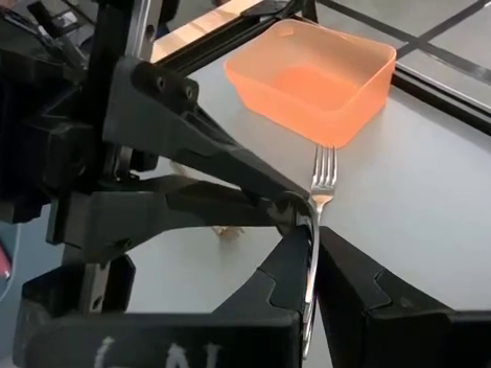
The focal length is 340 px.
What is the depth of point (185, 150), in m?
0.127
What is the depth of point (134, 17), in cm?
12.9
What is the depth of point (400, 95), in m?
0.428
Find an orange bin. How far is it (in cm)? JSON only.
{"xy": [312, 77], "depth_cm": 48.3}
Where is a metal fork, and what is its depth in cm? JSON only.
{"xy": [320, 178], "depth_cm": 37.2}
